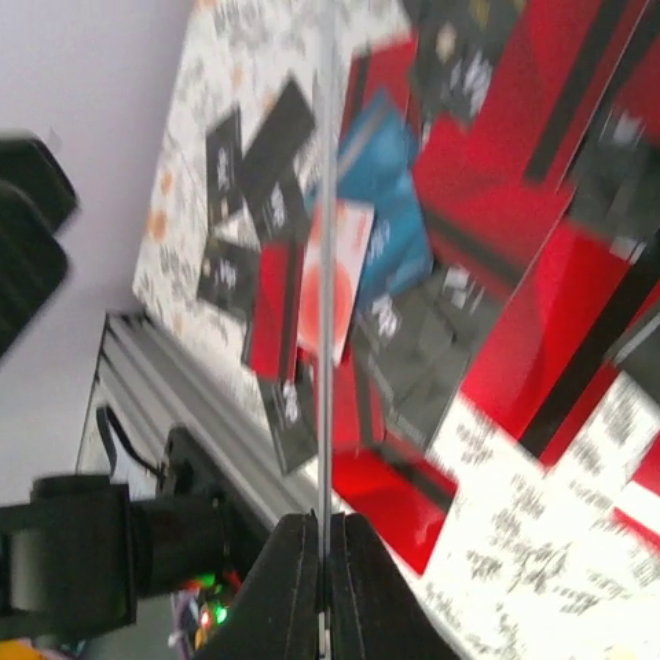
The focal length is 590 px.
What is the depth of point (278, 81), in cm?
39.8
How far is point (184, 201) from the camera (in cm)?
50.4
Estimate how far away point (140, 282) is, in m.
0.573
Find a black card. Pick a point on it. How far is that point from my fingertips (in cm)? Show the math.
Where the fingertips would meet: at (332, 545), depth ≈ 9.5 cm
Black card: at (222, 140), depth ≈ 45.7 cm
Ahead = object depth − fingertip depth = 45.7 − 9.5 = 36.2 cm
Right of the fingertips ≈ -7.8 cm
Down from the fingertips ≈ -18.4 cm
Straight-line distance = √(ahead² + right² + down²) = √(36.2² + (-7.8)² + (-18.4)²) = 41.4 cm
